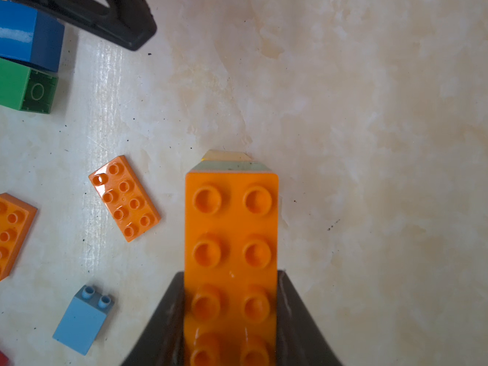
Query: Report the depth value at the top orange brick at (x=114, y=181). (in millimetres) Just the number.
Result: 212
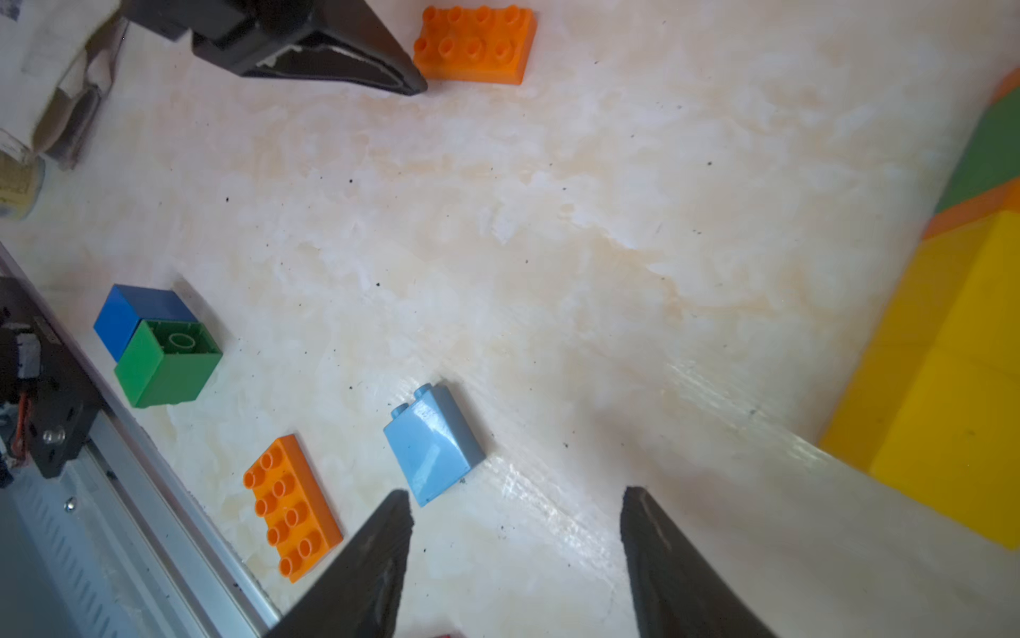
Query: Report the depth value at the top orange brick at (x=473, y=45). (in millimetres) Just the number.
Result: 184
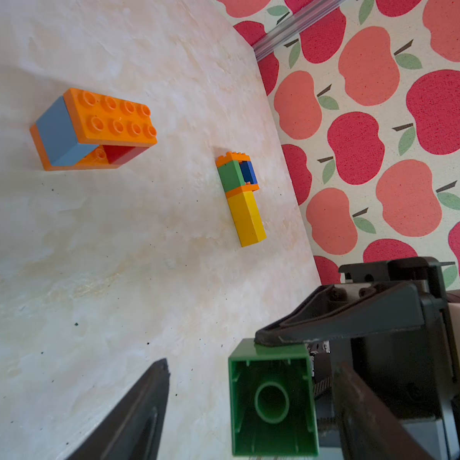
Query: Report the depth value at the green brick at (x=272, y=396). (in millimetres) Just the number.
Result: 99
